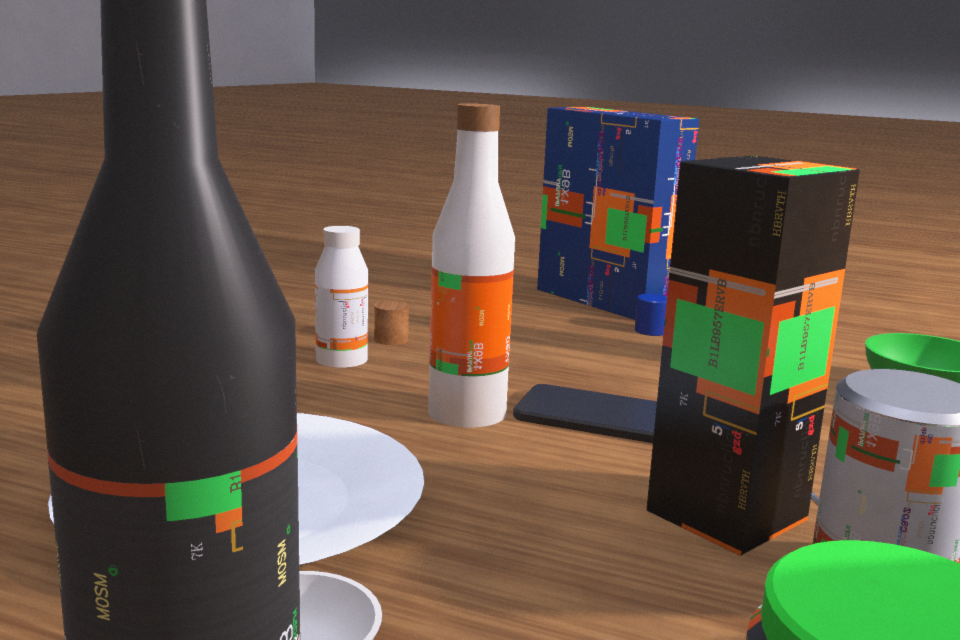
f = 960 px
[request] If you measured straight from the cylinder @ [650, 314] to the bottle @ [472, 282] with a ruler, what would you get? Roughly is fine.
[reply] Approximately 32 centimeters
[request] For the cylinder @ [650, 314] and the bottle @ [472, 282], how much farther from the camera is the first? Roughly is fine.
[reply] Approximately 27 centimeters
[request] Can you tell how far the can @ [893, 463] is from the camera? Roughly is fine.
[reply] Approximately 47 centimeters
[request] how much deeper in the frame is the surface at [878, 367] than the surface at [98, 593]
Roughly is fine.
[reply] Approximately 51 centimeters
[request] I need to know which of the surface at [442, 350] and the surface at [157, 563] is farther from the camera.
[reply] The surface at [442, 350]
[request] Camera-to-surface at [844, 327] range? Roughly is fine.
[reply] Approximately 101 centimeters
